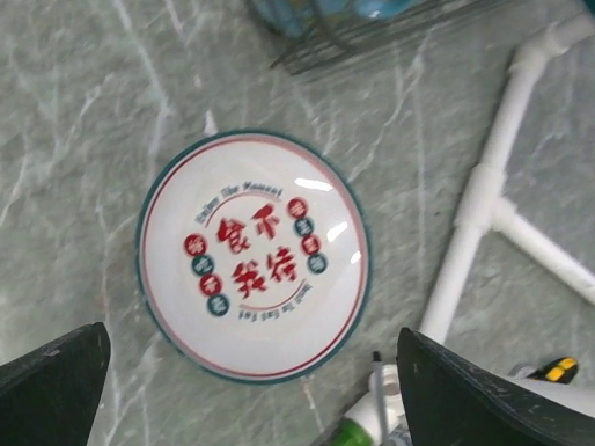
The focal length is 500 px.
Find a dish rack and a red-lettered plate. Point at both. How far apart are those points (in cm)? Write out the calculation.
Dish rack: pixel (322, 30), depth ≈ 40.8 cm
Red-lettered plate: pixel (250, 229), depth ≈ 40.8 cm
Difference in the image plane ≈ 17.4 cm
Depth difference = 40.8 - 40.8 = 0.0 cm
Straight-line distance = √(difference in the image plane² + depth difference²) = √(17.4² + 0.0²) = 17.4 cm
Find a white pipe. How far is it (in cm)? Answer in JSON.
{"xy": [550, 42], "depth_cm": 50.5}
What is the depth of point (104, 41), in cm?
37.5
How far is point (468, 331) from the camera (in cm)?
49.9
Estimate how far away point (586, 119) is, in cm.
59.2
